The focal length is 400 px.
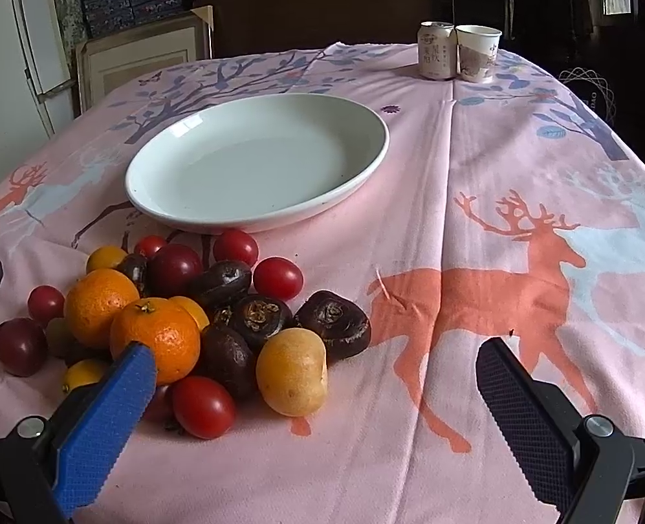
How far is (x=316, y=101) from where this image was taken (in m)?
0.441

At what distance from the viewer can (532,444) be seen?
0.077m

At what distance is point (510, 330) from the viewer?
217mm

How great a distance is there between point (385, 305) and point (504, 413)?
154mm

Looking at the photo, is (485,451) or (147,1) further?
(147,1)

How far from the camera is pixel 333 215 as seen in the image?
1.061ft

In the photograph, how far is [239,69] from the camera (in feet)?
2.305

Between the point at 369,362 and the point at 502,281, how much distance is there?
4.27 inches

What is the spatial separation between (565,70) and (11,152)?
2.057 m

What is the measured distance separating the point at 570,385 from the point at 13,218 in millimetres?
559

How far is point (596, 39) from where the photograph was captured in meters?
0.968

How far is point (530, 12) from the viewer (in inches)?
38.61

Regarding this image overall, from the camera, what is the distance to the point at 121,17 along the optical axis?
132.0cm

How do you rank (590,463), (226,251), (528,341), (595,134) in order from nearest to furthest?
(590,463) → (528,341) → (226,251) → (595,134)

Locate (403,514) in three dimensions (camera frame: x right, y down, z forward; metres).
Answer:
(0.034, 0.108, 0.142)

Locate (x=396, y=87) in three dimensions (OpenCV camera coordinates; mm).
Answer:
(112, -261, 552)

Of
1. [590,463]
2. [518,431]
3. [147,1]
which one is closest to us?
[590,463]

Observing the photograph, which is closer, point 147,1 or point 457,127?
point 457,127

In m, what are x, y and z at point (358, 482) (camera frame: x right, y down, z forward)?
(0.016, 0.098, 0.157)

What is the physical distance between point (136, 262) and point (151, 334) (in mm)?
99

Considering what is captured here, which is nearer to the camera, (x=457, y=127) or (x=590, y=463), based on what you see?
(x=590, y=463)

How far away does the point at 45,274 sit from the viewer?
0.298 metres

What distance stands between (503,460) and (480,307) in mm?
102
